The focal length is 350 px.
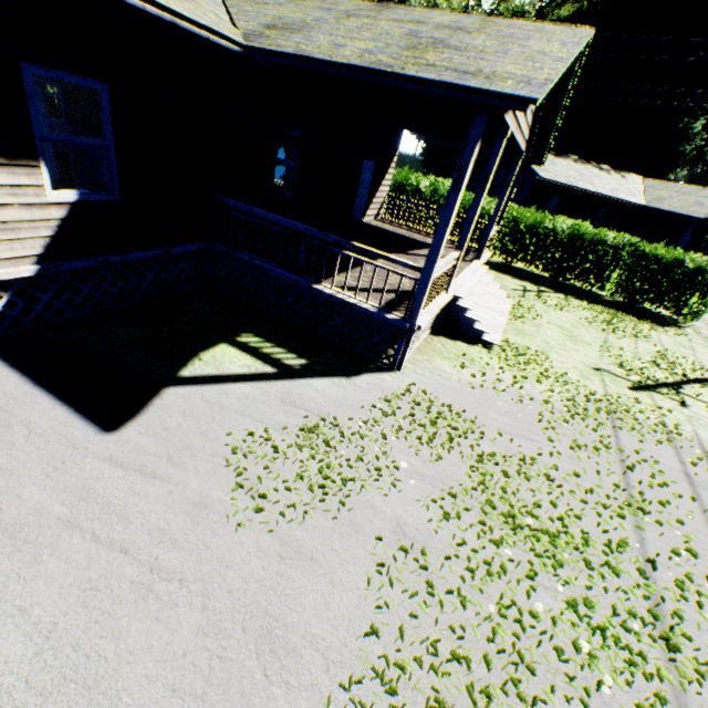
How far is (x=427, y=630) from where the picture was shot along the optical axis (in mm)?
3238

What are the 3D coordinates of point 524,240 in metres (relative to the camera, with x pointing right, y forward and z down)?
(8.28, 17.16, -5.50)

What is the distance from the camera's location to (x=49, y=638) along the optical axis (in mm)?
2637

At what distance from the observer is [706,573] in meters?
4.46

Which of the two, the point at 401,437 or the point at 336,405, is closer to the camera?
the point at 401,437

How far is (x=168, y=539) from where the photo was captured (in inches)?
134

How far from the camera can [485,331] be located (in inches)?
347

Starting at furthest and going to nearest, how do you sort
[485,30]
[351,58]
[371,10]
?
[371,10]
[485,30]
[351,58]

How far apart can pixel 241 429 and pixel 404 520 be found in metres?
2.40

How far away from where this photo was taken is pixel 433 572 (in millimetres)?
3707

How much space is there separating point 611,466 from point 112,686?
271 inches

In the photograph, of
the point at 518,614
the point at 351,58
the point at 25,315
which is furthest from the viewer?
the point at 25,315

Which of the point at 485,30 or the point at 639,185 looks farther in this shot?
the point at 639,185

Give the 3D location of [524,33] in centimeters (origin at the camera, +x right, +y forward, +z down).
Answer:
(333, 689, -623)

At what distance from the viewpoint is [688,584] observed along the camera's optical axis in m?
4.27

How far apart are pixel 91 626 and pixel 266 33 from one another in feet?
26.7

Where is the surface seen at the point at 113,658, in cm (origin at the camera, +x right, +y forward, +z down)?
(-178, 262, 226)

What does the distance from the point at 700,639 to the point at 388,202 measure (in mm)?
19449

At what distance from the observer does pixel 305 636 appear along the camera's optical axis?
2.99 m

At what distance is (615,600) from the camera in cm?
389

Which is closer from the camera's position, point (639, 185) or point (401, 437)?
point (401, 437)

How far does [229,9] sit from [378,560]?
10.6 m

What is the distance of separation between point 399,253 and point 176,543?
9743mm
